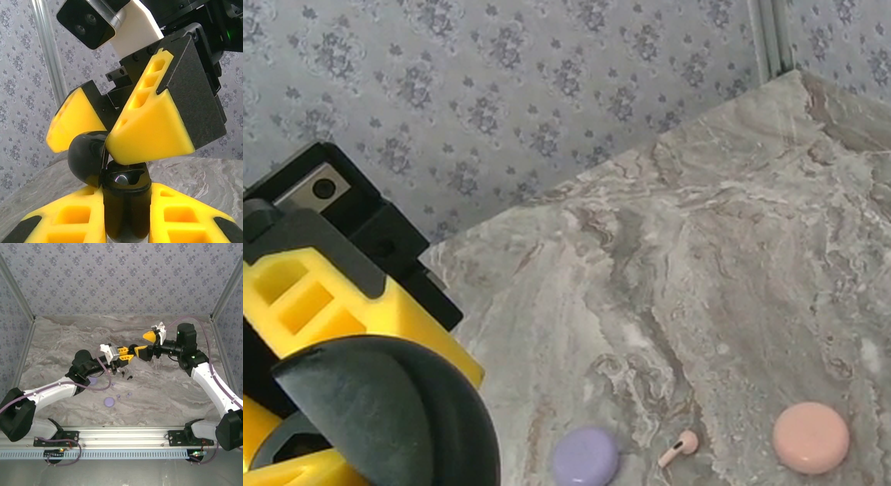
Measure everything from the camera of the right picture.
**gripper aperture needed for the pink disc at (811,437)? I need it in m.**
0.049m

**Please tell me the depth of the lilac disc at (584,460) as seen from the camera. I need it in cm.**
42.5cm

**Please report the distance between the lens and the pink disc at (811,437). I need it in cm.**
39.3cm

